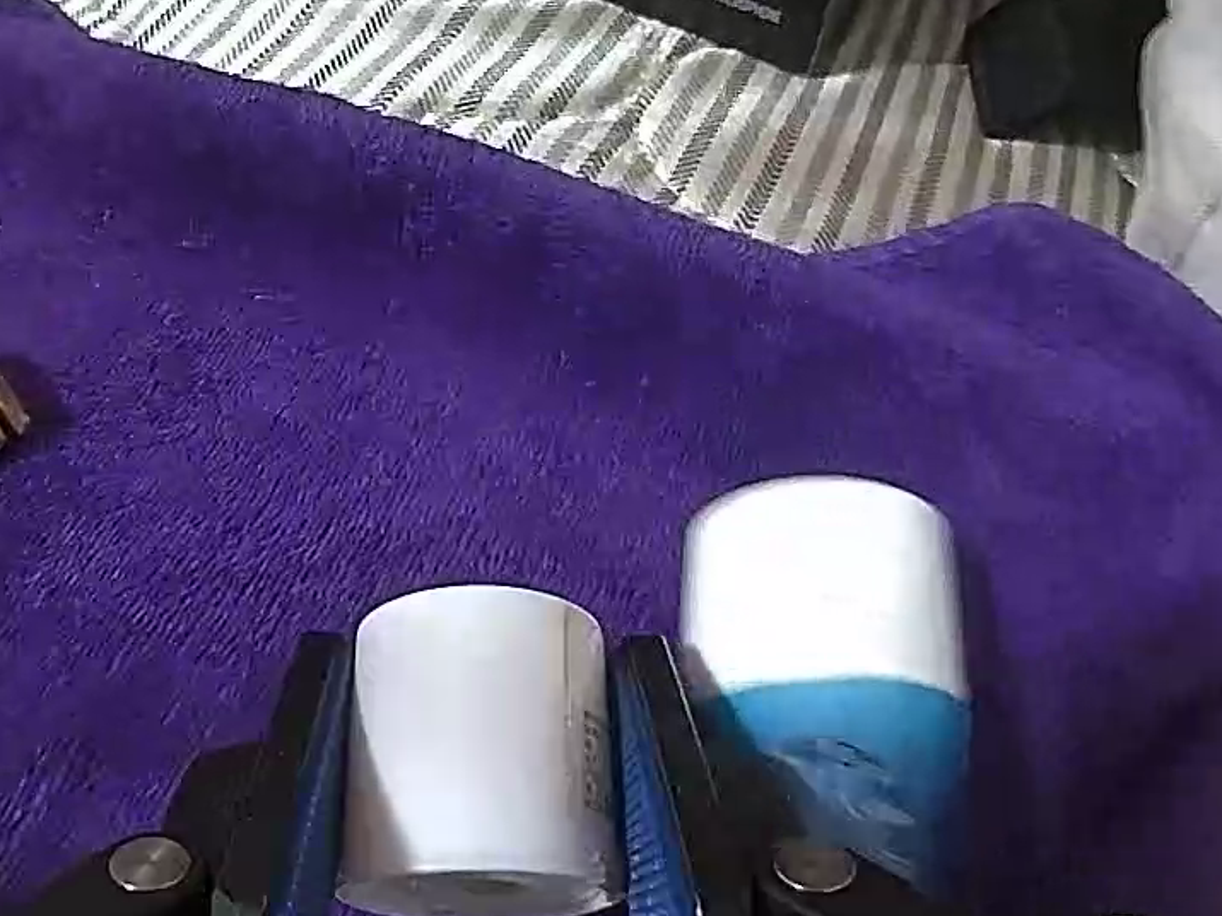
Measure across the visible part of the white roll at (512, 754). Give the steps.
Actual span ≈ 2.6 cm
Edges: (349, 754), (609, 754)
Span in the image = 609 − 349 = 260 px
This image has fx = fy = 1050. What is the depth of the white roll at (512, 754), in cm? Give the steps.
Distance = focal length × actual span / span in the image = 1050 × 2.6 / 260 = 10.5 cm
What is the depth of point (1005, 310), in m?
0.143
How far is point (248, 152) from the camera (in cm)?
16.3
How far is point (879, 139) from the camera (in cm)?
21.6
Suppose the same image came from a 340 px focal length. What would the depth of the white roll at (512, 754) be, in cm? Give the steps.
Distance = focal length × actual span / span in the image = 340 × 2.6 / 260 = 3.4 cm
